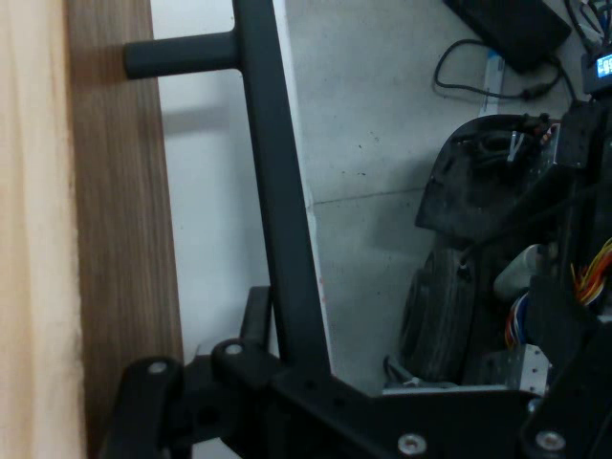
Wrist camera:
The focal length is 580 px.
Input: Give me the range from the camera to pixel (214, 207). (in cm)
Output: approximately 25.6 centimeters
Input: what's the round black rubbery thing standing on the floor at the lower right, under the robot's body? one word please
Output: wheel
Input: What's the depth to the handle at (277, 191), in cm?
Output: approximately 18.3 centimeters
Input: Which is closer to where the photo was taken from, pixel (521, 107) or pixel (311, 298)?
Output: pixel (311, 298)
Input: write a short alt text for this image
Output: view from a robot's wrist camera of a black bar, wooden boards and a wheeled base with loose wiring on a grey floor.
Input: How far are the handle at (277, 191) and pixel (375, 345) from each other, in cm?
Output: approximately 57.8 centimeters
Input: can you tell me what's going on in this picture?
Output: a black robot gripper is by a black metal bar next to a wooden surface, with a wheeled machine full of exposed wires on the grey floor to the right.
